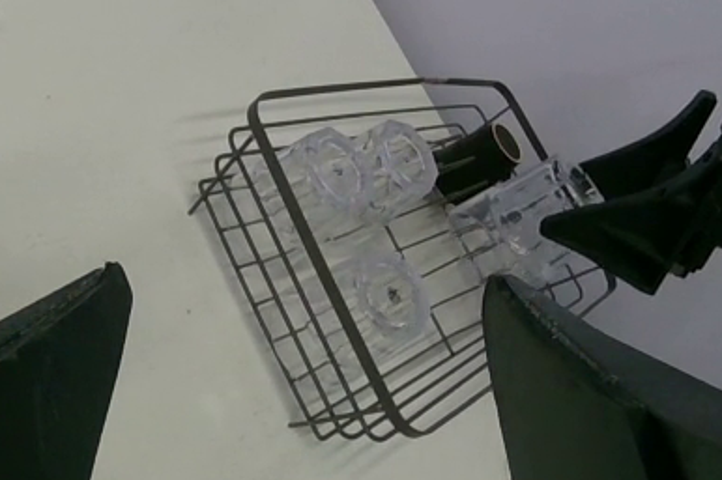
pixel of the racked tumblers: column 382, row 292
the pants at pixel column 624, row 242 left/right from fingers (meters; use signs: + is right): not in this picture
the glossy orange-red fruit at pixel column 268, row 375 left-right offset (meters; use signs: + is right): glossy orange-red fruit not visible
